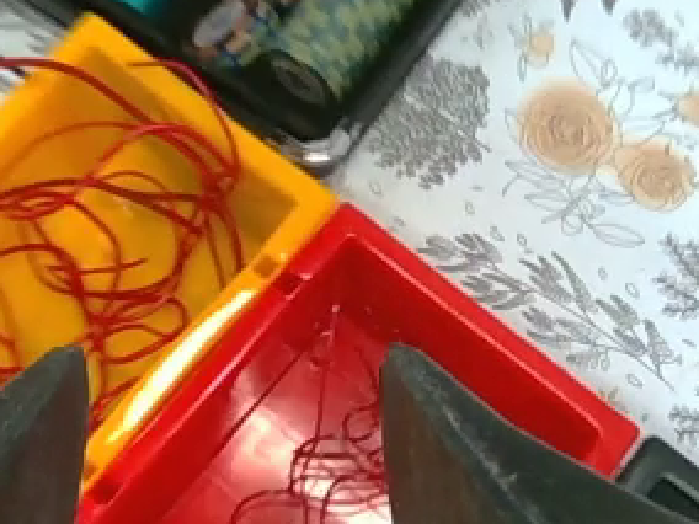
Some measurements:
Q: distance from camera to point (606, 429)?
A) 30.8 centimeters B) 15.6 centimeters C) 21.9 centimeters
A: A
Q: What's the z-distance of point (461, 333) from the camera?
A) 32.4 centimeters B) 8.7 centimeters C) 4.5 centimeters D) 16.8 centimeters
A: A
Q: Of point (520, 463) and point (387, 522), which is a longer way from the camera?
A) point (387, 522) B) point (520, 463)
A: A
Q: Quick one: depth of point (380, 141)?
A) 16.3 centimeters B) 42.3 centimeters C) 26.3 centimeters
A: B
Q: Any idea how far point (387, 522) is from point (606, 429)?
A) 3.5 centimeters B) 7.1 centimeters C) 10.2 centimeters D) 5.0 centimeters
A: C
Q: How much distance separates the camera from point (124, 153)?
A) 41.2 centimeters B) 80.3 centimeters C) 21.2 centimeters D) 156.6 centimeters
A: A
